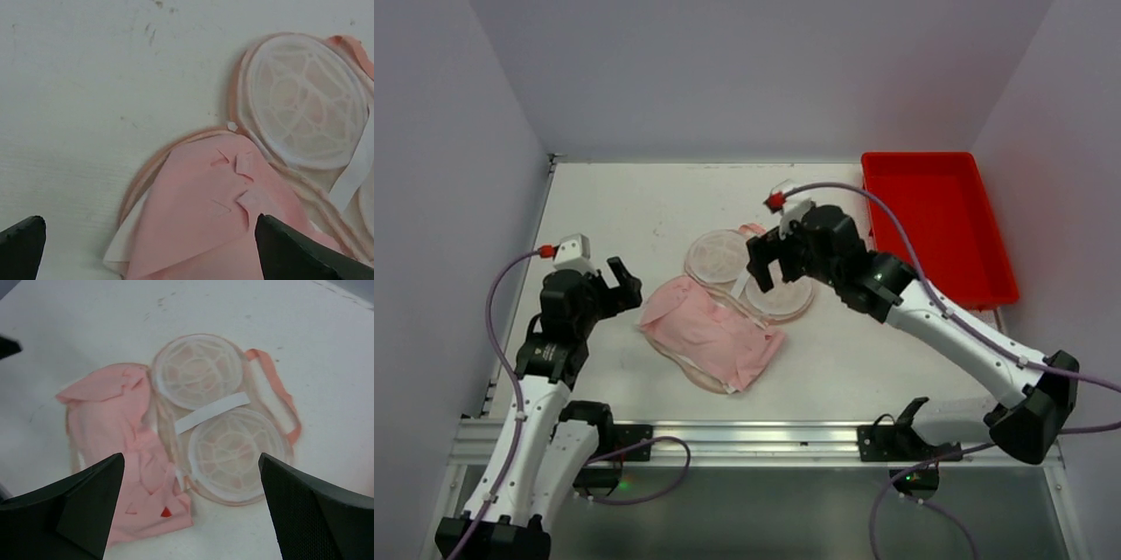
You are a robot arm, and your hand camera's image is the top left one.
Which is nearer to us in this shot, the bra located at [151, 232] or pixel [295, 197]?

The bra located at [151, 232]

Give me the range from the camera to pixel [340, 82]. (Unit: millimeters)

420 mm

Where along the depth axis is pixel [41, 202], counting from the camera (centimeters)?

27.8 cm

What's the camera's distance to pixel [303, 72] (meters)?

0.410 m

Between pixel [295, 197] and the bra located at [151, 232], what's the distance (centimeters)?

13.9 cm

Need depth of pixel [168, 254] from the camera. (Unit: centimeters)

25.8 cm

